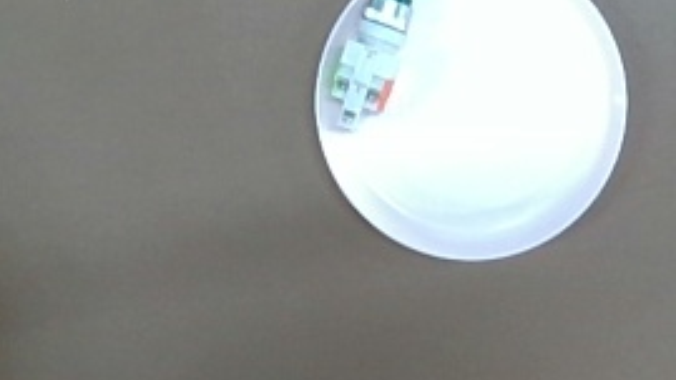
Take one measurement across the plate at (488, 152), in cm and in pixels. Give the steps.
Real size ≈ 18.5 cm
Edge pixels: (315, 103), (626, 103)
Size in the image = 626 − 315 = 311 px
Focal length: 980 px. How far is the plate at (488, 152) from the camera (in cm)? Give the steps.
Distance = focal length × real size / size in the image = 980 × 18.5 / 311 = 58.3 cm
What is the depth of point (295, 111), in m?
0.593
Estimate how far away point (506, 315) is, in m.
0.620
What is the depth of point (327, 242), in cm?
61.0
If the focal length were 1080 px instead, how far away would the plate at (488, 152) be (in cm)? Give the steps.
Distance = focal length × real size / size in the image = 1080 × 18.5 / 311 = 64.2 cm
